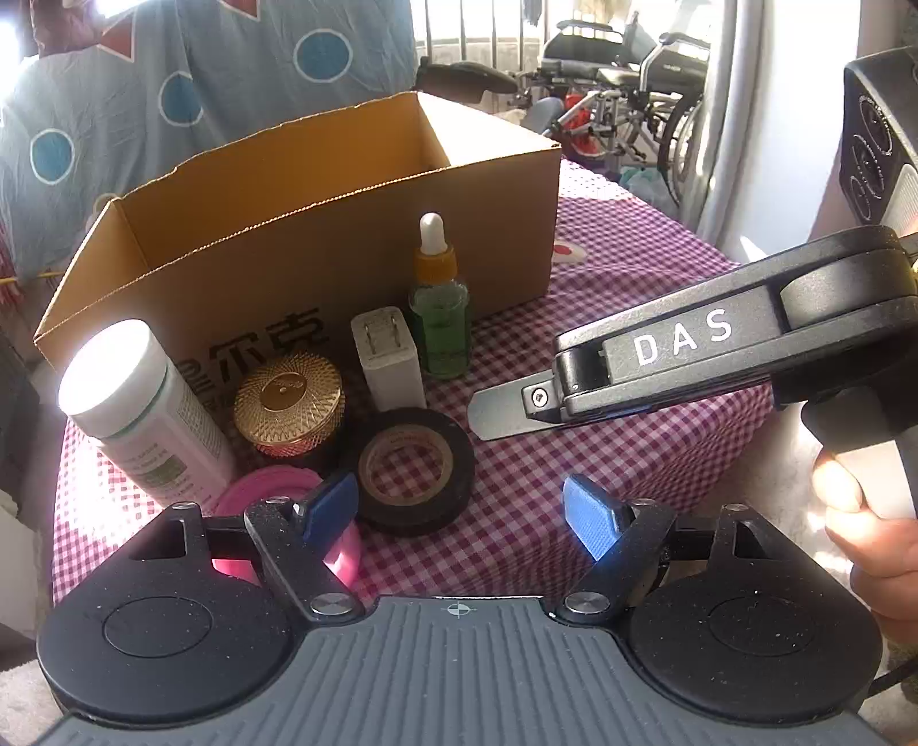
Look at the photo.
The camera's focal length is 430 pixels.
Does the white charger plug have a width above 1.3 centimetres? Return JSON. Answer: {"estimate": true}
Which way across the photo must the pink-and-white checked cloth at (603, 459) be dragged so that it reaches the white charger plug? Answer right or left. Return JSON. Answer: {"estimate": "left"}
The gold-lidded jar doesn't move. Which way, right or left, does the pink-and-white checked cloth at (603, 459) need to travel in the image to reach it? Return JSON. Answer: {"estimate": "left"}
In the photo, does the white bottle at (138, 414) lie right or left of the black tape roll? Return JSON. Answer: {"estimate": "left"}
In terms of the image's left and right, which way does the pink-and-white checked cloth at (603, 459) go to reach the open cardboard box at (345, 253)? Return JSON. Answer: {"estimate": "left"}
